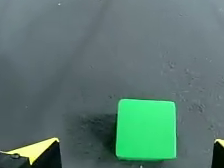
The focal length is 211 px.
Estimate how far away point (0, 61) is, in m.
0.150
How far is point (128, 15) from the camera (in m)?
0.176
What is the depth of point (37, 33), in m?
0.164
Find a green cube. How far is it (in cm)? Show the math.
Pixel: (145, 129)
Edge pixels: (116, 130), (176, 130)
Apparent size = 176 - 116 = 60 px
Real size ≈ 3.1 cm
Distance from the camera = focal length · real size / apparent size = 211 · 3.1 / 60 = 10.9 cm
